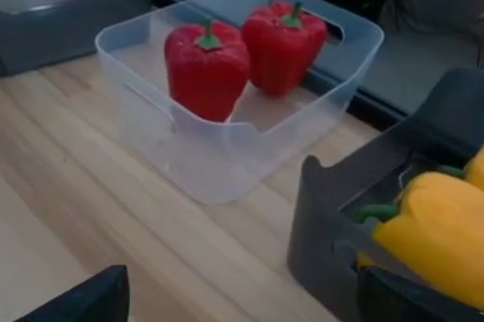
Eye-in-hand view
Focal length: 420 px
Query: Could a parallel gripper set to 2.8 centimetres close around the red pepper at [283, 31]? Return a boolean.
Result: false
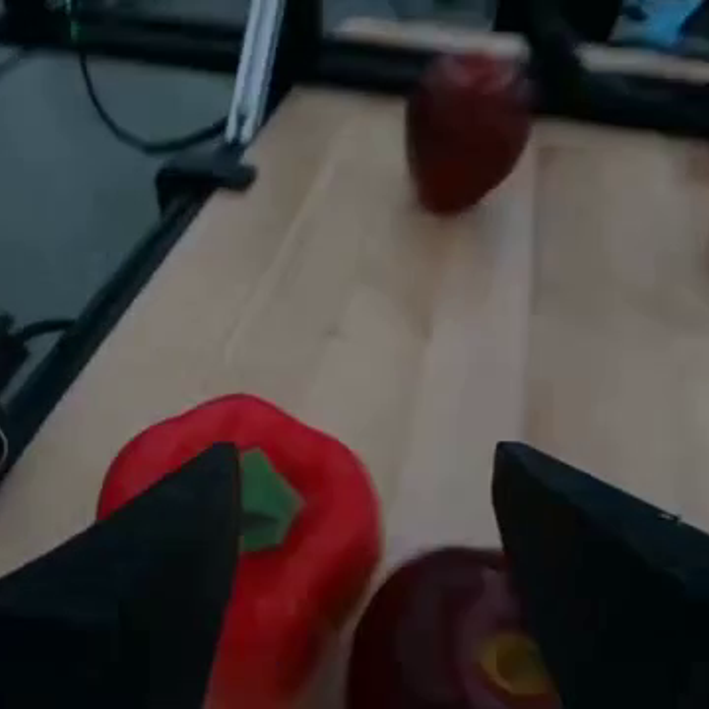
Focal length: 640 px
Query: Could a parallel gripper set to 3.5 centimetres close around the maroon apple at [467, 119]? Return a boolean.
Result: false
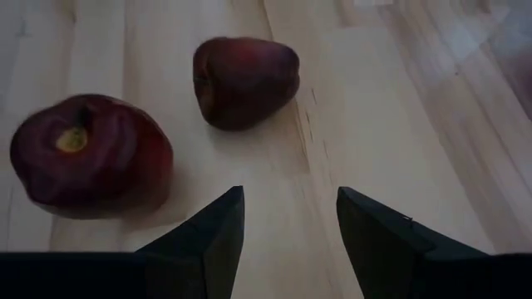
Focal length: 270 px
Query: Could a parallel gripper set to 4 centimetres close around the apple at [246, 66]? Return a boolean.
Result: false
